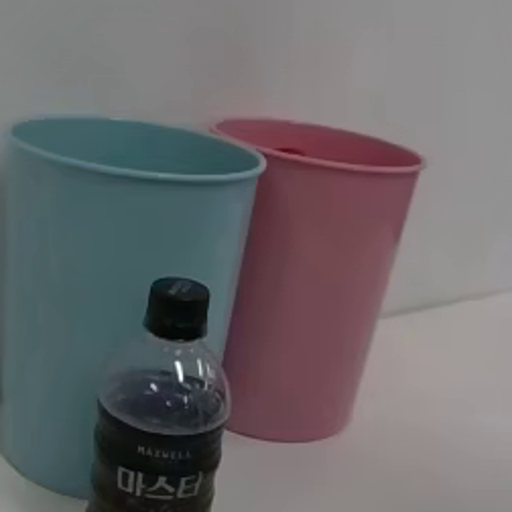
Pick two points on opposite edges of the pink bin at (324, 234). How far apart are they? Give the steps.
Actual size ≈ 26.2 cm
Edges: (320, 126), (320, 437)
Size in pixels = 437 − 126 = 311 px
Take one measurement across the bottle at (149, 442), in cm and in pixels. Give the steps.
Actual size ≈ 6.5 cm
Edges: (96, 433), (220, 456)
Size in pixels = √((220 − 96)² + (456 − 433)²) = 126 px
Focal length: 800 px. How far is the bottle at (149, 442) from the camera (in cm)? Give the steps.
Depth = focal length × actual size ÷ size in pixels = 800 × 6.5 ÷ 126 = 41.3 cm
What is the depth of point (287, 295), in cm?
57.3
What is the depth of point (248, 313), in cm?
58.7
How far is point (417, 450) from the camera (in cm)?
64.8
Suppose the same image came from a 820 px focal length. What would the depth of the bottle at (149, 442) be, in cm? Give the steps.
Depth = focal length × actual size ÷ size in pixels = 820 × 6.5 ÷ 126 = 42.3 cm
